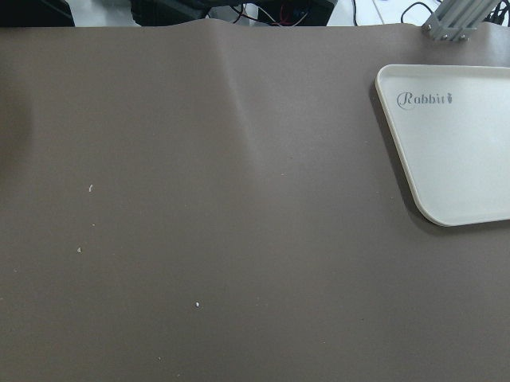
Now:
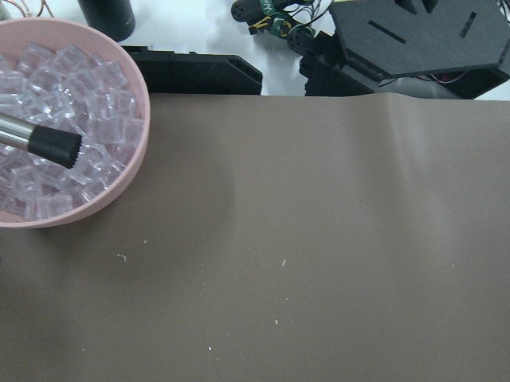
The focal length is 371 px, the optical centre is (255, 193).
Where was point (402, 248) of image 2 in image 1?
[227, 164]
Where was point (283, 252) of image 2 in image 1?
[89, 177]
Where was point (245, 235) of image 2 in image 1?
[44, 163]
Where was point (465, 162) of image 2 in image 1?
[291, 81]
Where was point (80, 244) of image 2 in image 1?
out of view
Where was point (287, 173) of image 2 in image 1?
[96, 99]
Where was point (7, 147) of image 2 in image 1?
out of view
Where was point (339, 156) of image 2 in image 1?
[157, 80]
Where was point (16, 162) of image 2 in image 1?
out of view
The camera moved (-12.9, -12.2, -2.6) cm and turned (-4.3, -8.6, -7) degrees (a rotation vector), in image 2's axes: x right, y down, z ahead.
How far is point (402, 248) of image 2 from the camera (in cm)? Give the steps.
Same point in image 1: (227, 164)
Lens distortion: small
Corrected for the turn = (227, 164) rotated by (4.3, 8.6, 7) degrees = (288, 136)
Parallax in x = 288 - 402 = -114 px
Pixels from centre = 288 - 255 = 33 px
Depth = (focal length * move right - pixels from centre * move ahead) / parallax = (371 * (-12.9) - 33 * (-2.6)) / (-114) = (-4785.9 - (-85.8)) / (-114) = -4700.1 / (-114) = 41.2 cm
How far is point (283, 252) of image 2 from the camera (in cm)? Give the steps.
Same point in image 1: (89, 177)
Lens distortion: small
Corrected for the turn = (89, 177) rotated by (4.3, 8.6, 7) degrees = (156, 135)
Parallax in x = 156 - 283 = -127 px
Pixels from centre = 156 - 255 = -99 px
Depth = (focal length * move right - pixels from centre * move ahead) / parallax = (371 * (-12.9) - (-99) * (-2.6)) / (-127) = (-4785.9 - 257.4) / (-127) = -5043.3 / (-127) = 39.7 cm
